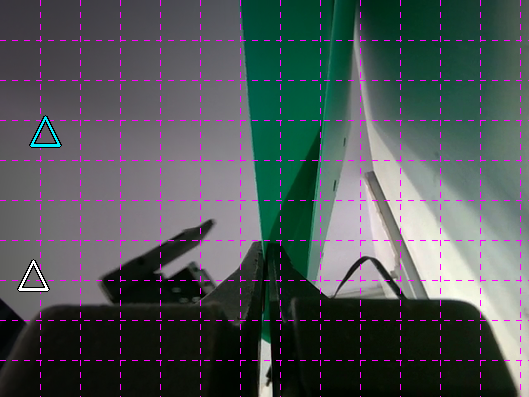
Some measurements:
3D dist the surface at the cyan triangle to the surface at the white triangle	16 inches.
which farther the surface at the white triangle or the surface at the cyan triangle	The surface at the white triangle.
